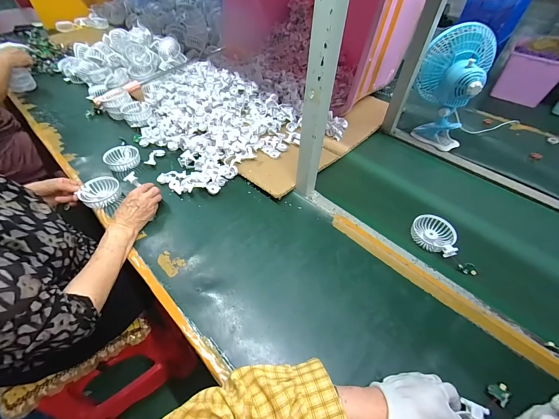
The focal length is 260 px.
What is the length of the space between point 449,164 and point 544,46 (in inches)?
53.67

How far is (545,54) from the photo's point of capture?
1467 millimetres

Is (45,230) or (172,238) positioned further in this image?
(172,238)

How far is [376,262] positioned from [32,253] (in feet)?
2.050

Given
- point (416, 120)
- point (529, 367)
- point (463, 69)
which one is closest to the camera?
point (529, 367)

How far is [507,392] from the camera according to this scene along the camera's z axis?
39.7 centimetres

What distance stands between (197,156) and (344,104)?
491mm

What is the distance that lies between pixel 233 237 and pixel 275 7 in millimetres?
996

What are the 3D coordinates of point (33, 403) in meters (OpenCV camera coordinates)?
(-0.555, 0.439, 0.591)

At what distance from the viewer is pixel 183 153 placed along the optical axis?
75.8cm

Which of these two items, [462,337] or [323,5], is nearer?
[323,5]

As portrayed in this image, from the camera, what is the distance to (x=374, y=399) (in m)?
0.360

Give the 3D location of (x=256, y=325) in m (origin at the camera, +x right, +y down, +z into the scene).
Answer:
(-0.041, 0.211, 0.477)

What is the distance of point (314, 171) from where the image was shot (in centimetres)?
61.9

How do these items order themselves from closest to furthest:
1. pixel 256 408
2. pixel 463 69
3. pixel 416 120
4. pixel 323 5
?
pixel 256 408 → pixel 323 5 → pixel 463 69 → pixel 416 120

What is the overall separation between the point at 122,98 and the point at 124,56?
264mm

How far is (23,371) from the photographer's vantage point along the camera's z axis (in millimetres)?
502

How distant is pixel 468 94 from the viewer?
0.640 metres

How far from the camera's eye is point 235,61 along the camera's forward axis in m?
1.037

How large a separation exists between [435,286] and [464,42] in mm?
589

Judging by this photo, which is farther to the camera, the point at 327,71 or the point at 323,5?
the point at 327,71

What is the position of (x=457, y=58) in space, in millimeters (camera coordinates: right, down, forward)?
(448, -381, 661)

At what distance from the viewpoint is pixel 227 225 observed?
621 mm
